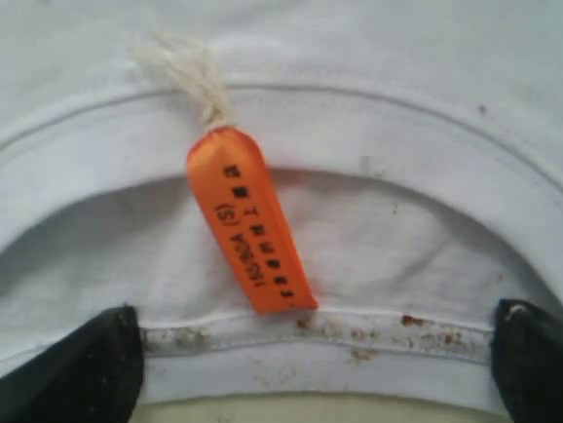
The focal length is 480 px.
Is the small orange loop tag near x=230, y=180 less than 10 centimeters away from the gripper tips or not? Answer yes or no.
Yes
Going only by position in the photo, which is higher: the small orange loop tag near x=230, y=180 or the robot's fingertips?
The small orange loop tag near x=230, y=180
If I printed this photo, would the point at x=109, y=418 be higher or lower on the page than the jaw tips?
Lower
